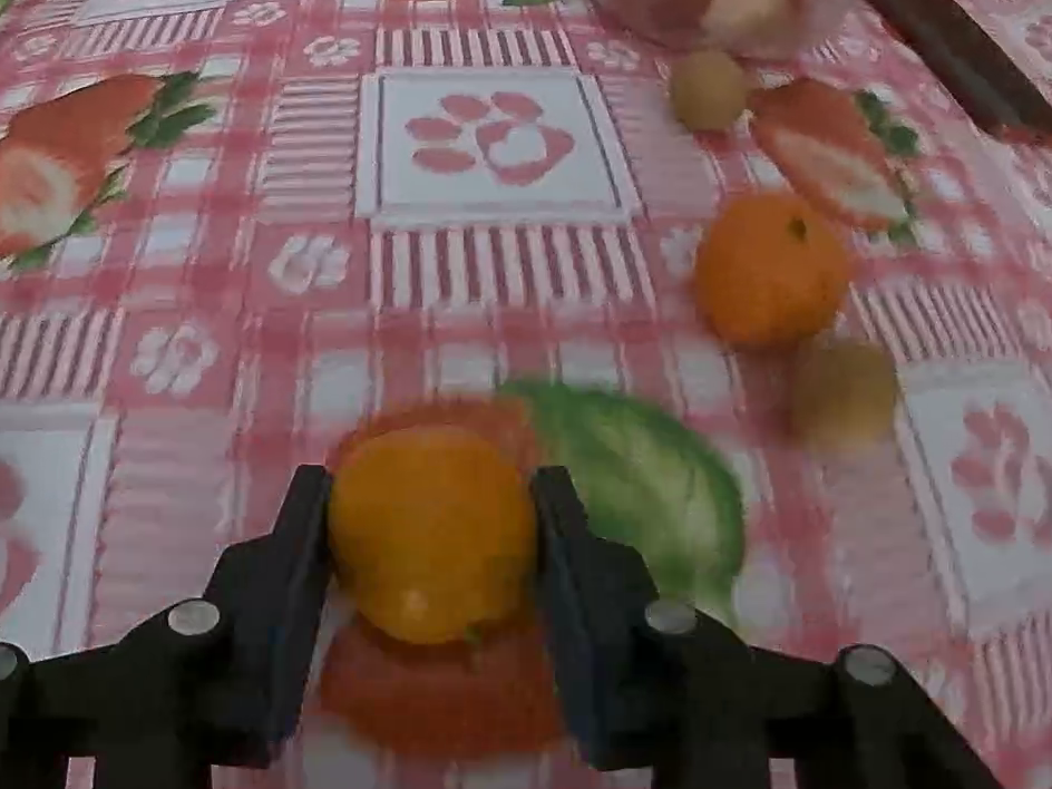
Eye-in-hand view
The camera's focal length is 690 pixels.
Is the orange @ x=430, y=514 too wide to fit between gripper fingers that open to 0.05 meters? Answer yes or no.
No.
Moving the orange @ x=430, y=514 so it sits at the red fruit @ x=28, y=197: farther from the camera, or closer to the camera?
Farther.
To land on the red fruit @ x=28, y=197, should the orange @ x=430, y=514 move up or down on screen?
Up.
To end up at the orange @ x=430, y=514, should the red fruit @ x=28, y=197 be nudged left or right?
Right.
